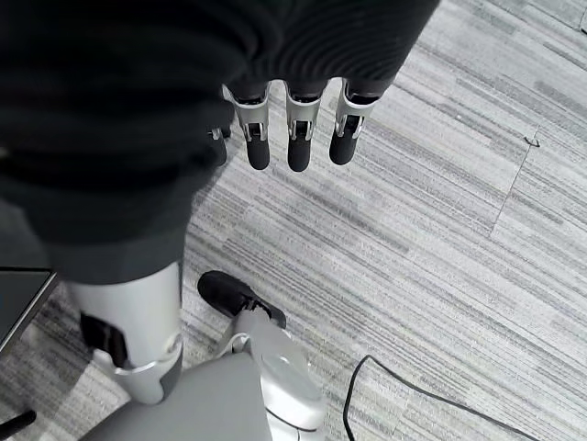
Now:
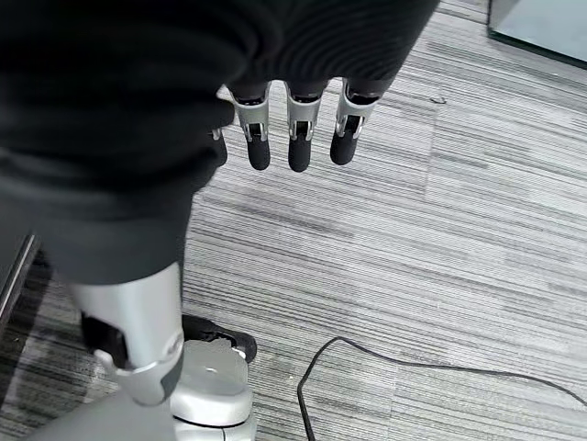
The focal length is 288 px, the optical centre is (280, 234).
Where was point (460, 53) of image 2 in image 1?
[566, 101]
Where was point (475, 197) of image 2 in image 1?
[541, 249]
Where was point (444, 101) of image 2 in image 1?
[537, 144]
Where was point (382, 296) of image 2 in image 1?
[419, 318]
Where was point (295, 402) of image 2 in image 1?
hidden
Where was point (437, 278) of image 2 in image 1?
[479, 318]
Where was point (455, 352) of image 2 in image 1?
[475, 395]
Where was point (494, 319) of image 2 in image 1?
[523, 376]
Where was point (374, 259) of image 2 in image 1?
[421, 280]
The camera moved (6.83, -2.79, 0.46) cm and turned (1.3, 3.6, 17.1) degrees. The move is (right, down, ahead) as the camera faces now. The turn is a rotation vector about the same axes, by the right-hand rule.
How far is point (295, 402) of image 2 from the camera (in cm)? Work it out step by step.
In image 1: hidden, so can't triangulate
Depth by eye ≈ 51.1 cm
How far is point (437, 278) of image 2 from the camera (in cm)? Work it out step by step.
In image 1: (479, 318)
Lens distortion: small
With the camera's turn undone = (479, 318) rotated by (-1.3, -3.6, -17.1) degrees = (470, 264)
Disparity in x = 470 - 437 = 33 px
Pixels from centre = 470 - 280 = 190 px
Depth = (focal length · move right - pixels from centre · move ahead) / disparity = (288 · 6.83 - 190 · 0.46) / 33 = (1967.04 - 87.4) / 33 = 1879.64 / 33 = 57.0 cm
